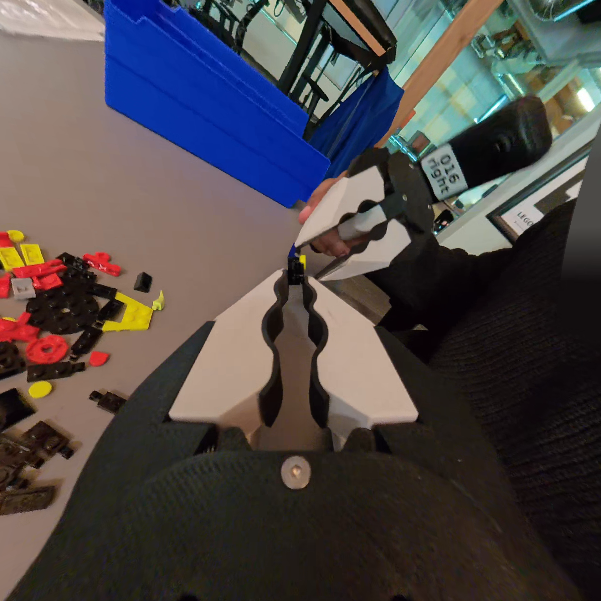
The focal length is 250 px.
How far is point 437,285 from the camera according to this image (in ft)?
1.230

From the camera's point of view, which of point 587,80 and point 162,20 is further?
point 587,80

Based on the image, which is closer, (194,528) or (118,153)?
(194,528)

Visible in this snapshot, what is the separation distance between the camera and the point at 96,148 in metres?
0.249

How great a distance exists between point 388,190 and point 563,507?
21.9cm

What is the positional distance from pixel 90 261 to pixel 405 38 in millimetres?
6922

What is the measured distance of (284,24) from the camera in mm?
4724

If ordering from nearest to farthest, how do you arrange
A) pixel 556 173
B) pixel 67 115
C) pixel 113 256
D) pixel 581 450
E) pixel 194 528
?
pixel 194 528, pixel 581 450, pixel 113 256, pixel 67 115, pixel 556 173

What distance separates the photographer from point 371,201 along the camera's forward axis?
0.603 feet

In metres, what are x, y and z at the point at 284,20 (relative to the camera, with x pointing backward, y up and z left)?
(-4.674, 5.185, 0.299)

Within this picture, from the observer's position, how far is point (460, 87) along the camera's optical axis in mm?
4559

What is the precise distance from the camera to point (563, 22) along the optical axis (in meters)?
2.676

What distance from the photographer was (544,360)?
0.558 feet

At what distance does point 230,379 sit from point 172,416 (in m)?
0.017

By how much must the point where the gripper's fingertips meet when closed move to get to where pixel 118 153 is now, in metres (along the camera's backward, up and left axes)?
(-0.110, 0.138, 0.190)

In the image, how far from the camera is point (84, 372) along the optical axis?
0.142 meters

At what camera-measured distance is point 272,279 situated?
123 mm

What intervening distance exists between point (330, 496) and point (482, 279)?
1.311 feet

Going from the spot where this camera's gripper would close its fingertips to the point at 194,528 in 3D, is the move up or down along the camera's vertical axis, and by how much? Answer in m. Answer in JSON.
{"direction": "down", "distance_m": 0.053}

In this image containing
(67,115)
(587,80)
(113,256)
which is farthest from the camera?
(587,80)

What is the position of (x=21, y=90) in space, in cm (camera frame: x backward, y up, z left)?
(-23.4, 19.5, 25.9)

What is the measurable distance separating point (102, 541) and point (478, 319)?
0.274m

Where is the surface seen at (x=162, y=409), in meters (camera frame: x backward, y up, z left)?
(-0.066, -0.028, 0.036)

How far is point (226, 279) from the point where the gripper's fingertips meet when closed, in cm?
12.2

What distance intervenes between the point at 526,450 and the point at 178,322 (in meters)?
0.244

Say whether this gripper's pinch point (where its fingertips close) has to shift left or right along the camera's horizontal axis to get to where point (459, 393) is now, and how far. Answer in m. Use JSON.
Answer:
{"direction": "right", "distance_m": 0.124}
